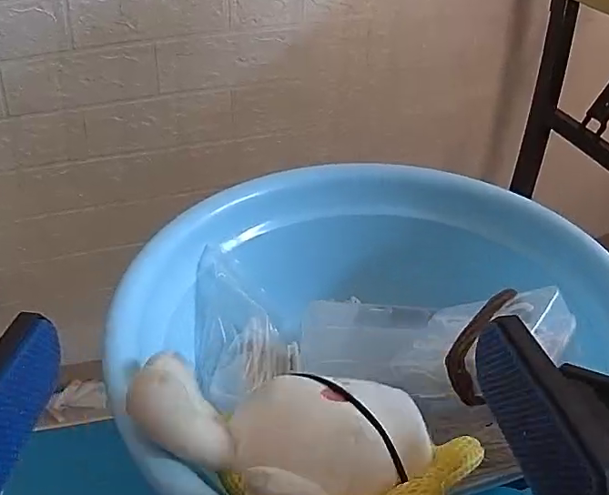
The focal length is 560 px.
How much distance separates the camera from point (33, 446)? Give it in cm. 27.2
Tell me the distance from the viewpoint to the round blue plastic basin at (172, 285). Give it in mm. 267
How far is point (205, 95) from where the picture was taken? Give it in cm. 69.6
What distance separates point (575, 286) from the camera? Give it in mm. 281
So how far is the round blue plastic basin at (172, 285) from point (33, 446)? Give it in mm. 128
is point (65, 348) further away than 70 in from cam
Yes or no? no
